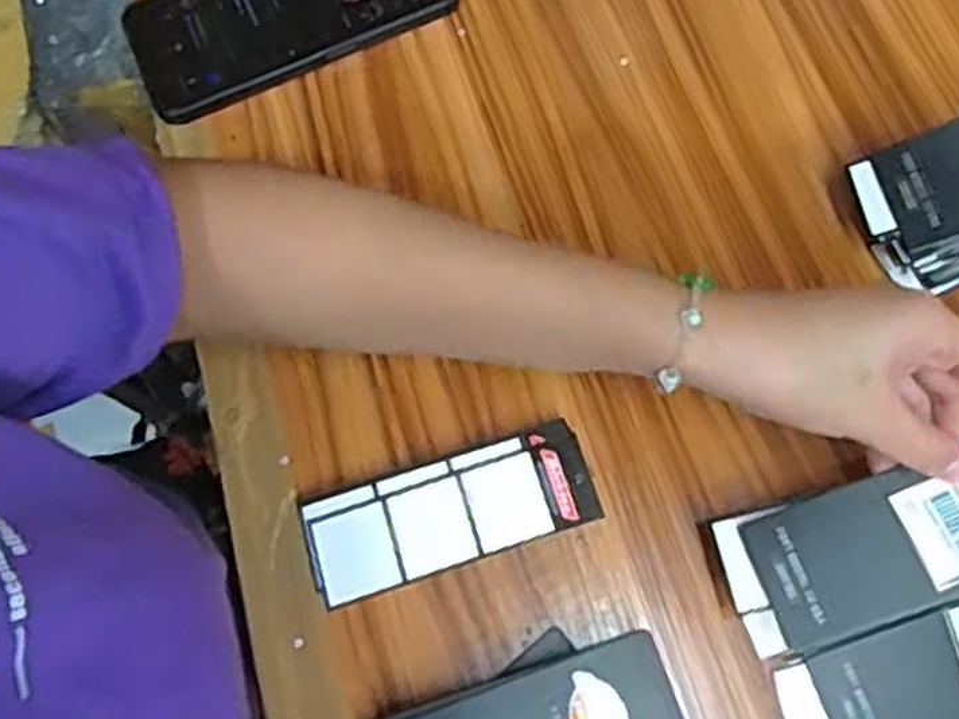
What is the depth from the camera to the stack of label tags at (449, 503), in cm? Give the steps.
Opposite edges: (310, 560), (587, 466)
True size parallel to the image plane ≈ 12.5 cm
Apparent size = √((587 − 310)² + (560 − 466)²) = 293 px
Focal length ≈ 970 px
Depth = focal length × true size / apparent size = 970 × 12.5 / 293 = 41.4 cm
